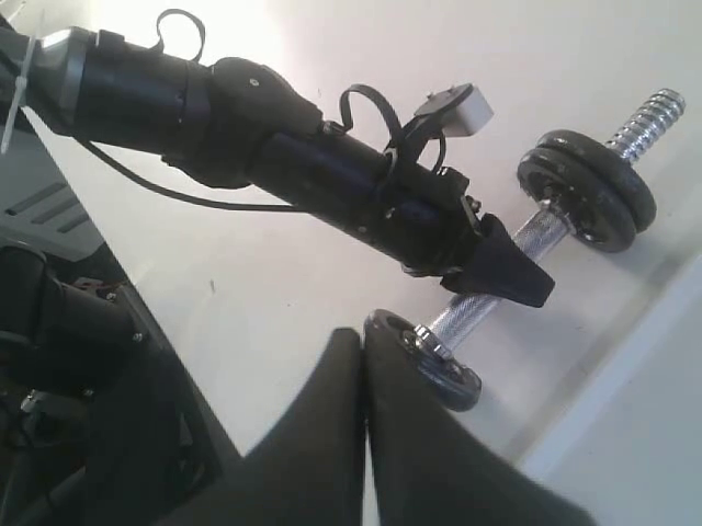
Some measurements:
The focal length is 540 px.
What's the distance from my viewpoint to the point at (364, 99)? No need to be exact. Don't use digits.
Sixty-one centimetres
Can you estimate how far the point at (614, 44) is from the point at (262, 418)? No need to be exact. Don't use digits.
Forty-six centimetres
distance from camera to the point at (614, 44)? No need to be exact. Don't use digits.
Fifty centimetres
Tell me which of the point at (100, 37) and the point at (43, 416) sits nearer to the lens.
The point at (100, 37)
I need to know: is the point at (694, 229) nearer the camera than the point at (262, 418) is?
Yes
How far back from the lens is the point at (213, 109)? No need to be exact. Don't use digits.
Twenty-nine centimetres
